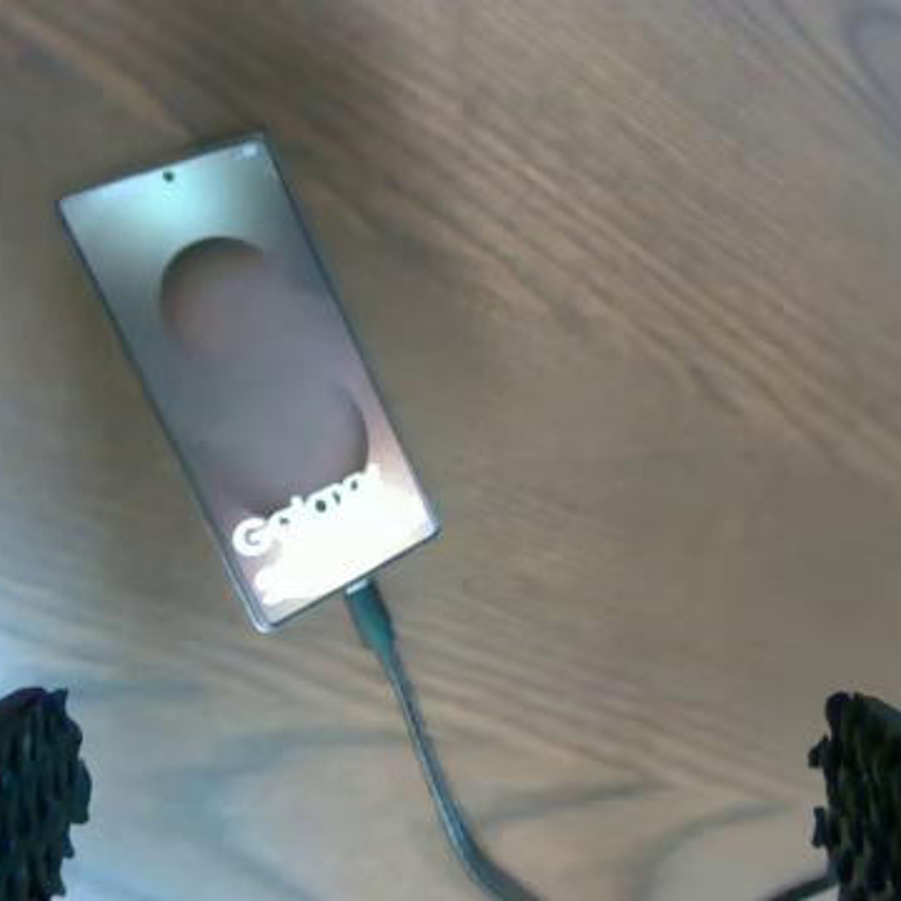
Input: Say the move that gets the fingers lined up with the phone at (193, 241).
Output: Left: 9.5 cm, then up: 1.4 cm.
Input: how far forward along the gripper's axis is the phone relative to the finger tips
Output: 21.1 cm.
